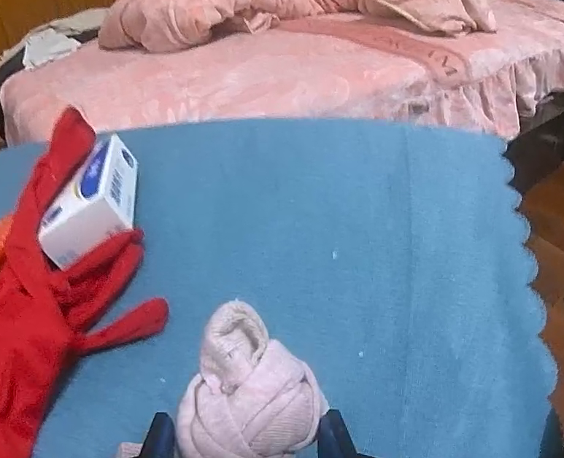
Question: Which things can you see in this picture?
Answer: I can see a red glove, a white and blue box, a bundled pale pink cloth, a blue-covered surface with a scalloped edge, and a bed with pink bedding.

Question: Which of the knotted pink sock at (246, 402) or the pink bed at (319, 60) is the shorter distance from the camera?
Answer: the knotted pink sock

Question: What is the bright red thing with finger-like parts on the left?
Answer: It looks like a red fabric or rubber glove.

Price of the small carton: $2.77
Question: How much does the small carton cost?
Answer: The small carton costs $2.77.

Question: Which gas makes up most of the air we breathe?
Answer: Nitrogen

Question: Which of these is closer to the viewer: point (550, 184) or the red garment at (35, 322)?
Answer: the red garment at (35, 322)

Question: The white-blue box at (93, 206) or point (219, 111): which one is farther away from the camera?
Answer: point (219, 111)

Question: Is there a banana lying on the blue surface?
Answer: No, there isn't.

